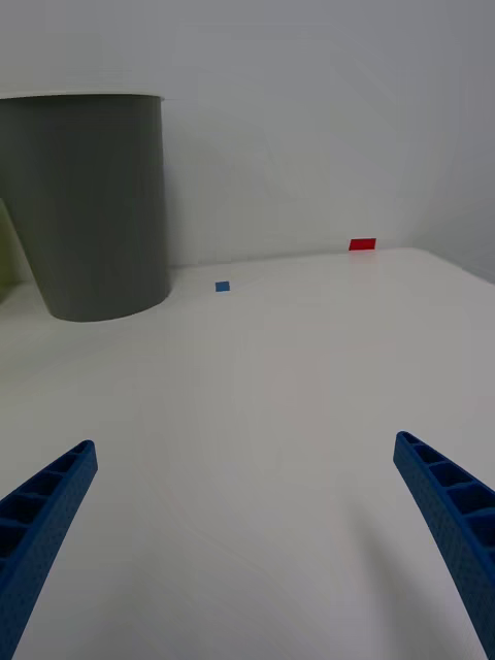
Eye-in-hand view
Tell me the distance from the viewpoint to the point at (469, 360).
Maybe 35.0 cm.
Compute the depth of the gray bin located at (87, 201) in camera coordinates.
I'd estimate 40.6 cm.
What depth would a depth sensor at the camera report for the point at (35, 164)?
The point at (35, 164) sits about 38.0 cm away.
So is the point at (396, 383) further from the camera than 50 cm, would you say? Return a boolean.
false
